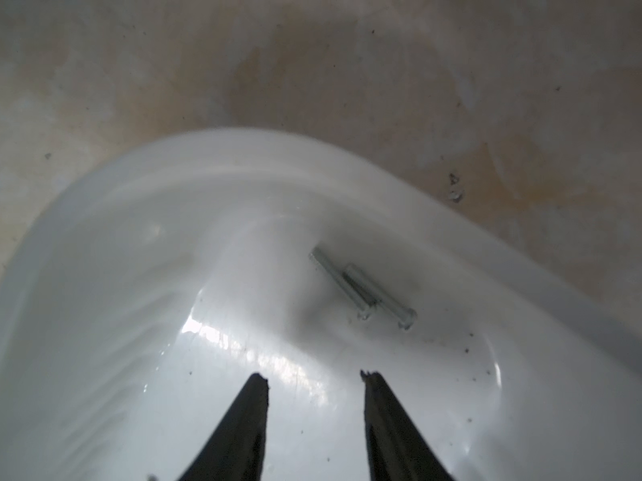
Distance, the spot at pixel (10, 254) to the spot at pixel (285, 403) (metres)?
My estimate is 0.132m.

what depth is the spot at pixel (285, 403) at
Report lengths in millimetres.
That's 119mm.

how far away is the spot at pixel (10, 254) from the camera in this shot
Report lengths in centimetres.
I'd say 10.4cm.

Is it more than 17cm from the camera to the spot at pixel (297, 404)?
no

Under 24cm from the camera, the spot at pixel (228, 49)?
yes

